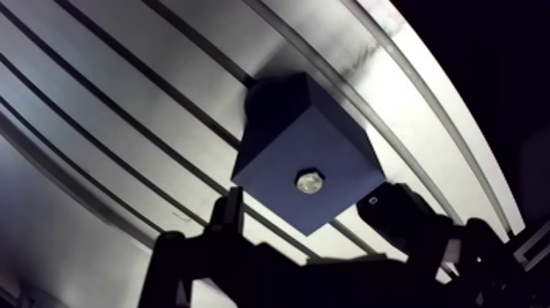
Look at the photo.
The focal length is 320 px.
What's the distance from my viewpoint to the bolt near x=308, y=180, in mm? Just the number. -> 201
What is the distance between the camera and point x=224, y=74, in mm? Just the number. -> 242
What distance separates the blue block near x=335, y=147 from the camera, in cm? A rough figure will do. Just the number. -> 19
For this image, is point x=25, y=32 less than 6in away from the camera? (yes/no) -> no
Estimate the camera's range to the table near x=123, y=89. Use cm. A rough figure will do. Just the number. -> 25
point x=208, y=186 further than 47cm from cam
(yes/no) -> no
